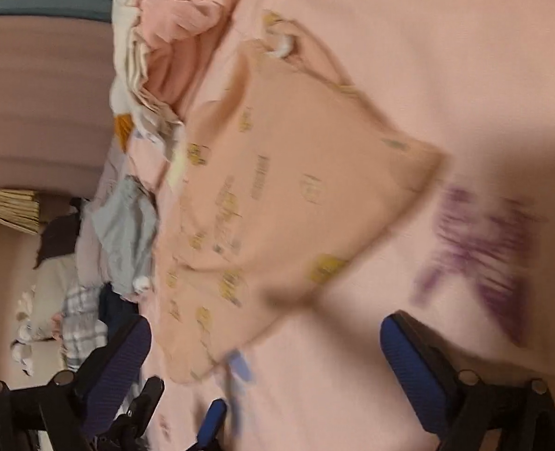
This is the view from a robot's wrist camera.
* **depth at the point at (x=76, y=288):** 92 centimeters
* **estimated depth of the grey garment near (x=125, y=231):** 58 centimeters
* **which nearer the point at (x=373, y=218) vs the point at (x=71, y=281):** The point at (x=373, y=218)
* **the point at (x=41, y=184) distance from viewpoint:** 125 centimeters
* **the point at (x=202, y=376) distance from lens:** 26 centimeters
* **the point at (x=358, y=35) depth value:** 13 centimeters
* **the point at (x=79, y=169) depth (from camera):** 131 centimeters
